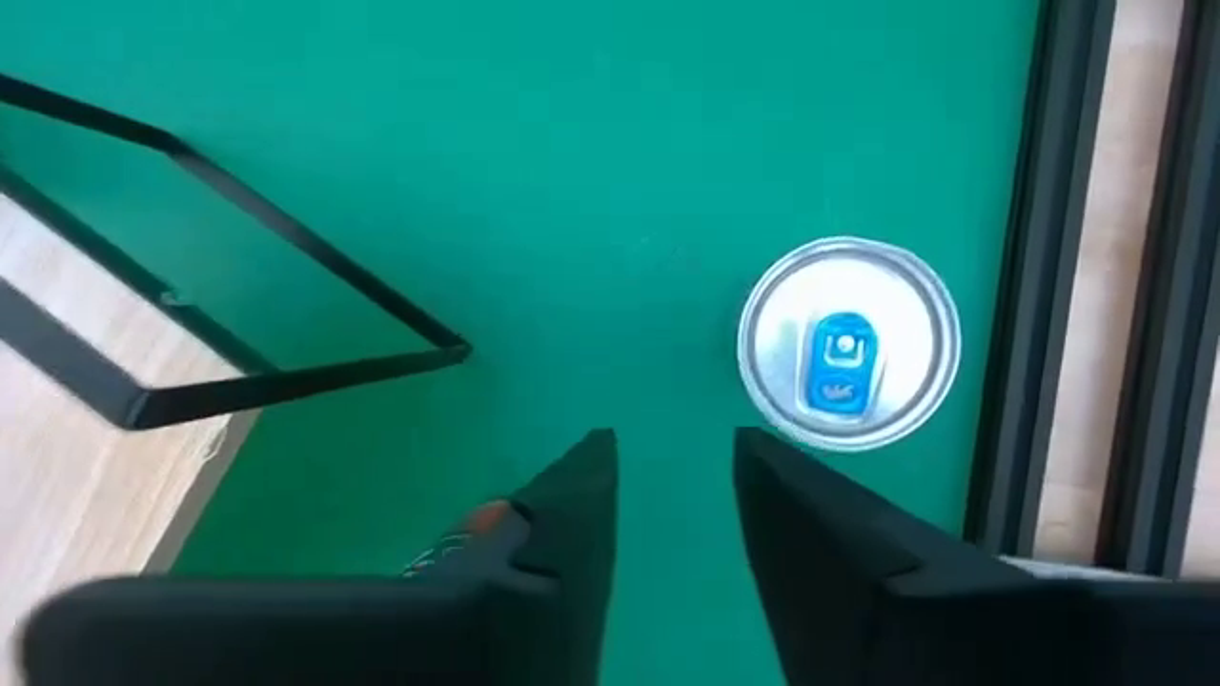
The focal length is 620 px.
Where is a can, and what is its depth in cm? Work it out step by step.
Pixel: (849, 332)
Edge pixels: (738, 343), (959, 343)
Size in pixels = 959 - 738 = 221 px
Physical size ≈ 5.3 cm
Depth = focal length × physical size / size in pixels = 620 × 5.3 / 221 = 14.9 cm
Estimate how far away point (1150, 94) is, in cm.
25.5
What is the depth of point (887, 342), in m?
0.154
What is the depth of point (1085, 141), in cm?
25.5
